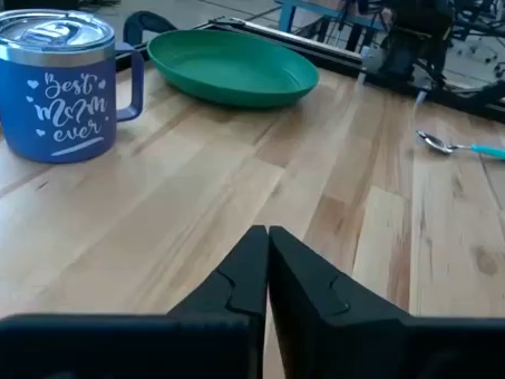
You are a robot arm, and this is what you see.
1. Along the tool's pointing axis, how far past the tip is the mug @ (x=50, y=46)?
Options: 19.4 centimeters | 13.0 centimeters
19.4 centimeters
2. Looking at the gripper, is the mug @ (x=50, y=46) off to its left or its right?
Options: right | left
left
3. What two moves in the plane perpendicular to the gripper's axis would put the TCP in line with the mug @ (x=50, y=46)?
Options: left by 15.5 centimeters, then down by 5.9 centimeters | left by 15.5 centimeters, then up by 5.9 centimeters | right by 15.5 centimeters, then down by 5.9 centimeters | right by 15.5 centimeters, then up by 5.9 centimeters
left by 15.5 centimeters, then up by 5.9 centimeters
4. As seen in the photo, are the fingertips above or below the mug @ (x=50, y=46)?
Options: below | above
below
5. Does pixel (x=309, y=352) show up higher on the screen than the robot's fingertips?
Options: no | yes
no
